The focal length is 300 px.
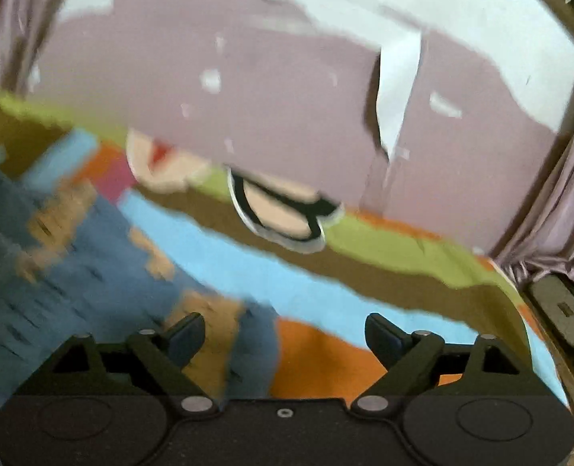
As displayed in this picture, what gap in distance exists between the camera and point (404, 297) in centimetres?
29.0

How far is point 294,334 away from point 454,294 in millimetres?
222

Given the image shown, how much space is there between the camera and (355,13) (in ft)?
1.02

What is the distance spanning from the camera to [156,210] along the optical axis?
253 mm

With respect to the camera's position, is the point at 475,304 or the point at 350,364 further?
the point at 475,304

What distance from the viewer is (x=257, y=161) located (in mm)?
416

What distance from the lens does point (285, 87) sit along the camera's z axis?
365 millimetres

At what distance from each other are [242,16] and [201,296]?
13.64 inches

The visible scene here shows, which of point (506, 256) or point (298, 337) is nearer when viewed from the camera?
point (298, 337)

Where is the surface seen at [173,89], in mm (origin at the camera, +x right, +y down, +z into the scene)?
(-154, -198, 356)

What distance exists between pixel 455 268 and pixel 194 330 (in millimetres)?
348

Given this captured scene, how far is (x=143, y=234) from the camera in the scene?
0.20 m

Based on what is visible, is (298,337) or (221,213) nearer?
(298,337)

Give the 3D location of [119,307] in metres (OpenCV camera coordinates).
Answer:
(-0.100, 0.044, 0.156)

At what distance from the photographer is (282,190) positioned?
14.38 inches

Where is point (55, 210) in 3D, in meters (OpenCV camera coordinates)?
(-0.185, -0.020, 0.188)

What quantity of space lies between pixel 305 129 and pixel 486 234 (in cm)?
40.2

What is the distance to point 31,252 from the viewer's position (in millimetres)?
155

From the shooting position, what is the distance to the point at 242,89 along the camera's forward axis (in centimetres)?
36.4

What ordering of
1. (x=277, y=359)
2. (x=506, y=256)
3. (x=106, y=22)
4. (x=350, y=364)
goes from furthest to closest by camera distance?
1. (x=506, y=256)
2. (x=106, y=22)
3. (x=350, y=364)
4. (x=277, y=359)

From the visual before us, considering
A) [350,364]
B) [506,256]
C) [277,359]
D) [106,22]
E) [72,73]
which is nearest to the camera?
[277,359]

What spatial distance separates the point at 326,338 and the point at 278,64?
33.0cm

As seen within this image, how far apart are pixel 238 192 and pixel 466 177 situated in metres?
0.37
